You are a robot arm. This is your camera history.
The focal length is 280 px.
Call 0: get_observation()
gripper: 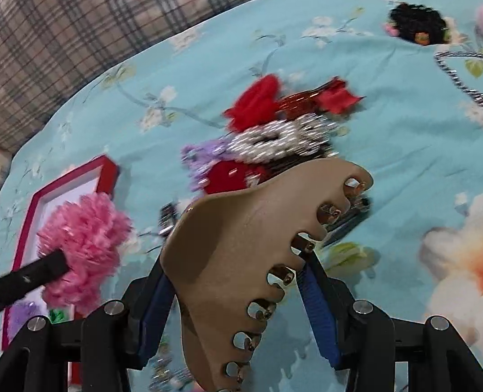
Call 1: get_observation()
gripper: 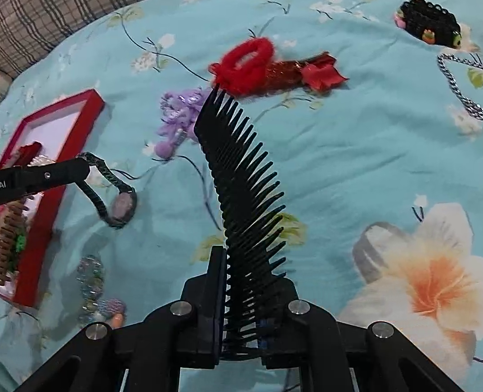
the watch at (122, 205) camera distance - 24.0 cm.
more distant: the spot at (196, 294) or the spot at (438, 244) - The spot at (438, 244).
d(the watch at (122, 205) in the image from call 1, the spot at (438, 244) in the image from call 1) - 24.7 cm.
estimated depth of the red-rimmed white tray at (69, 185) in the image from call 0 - 37.8 cm.
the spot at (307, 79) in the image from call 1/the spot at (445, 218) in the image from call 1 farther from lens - The spot at (307, 79) in the image from call 1.
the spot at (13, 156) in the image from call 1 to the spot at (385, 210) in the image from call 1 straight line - 46.7 cm.
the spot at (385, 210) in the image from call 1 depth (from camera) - 14.1 cm.
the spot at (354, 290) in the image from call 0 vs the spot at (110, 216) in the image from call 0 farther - The spot at (110, 216) in the image from call 0.
